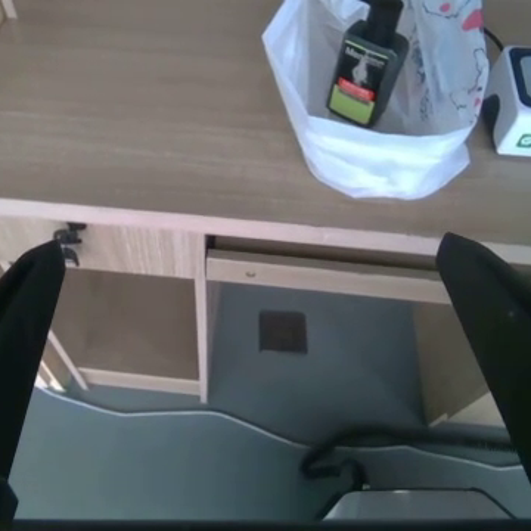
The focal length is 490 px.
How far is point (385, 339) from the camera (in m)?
1.142
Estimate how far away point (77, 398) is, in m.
1.071
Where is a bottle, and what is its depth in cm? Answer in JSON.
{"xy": [375, 46], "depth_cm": 46.1}
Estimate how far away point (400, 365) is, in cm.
110.9
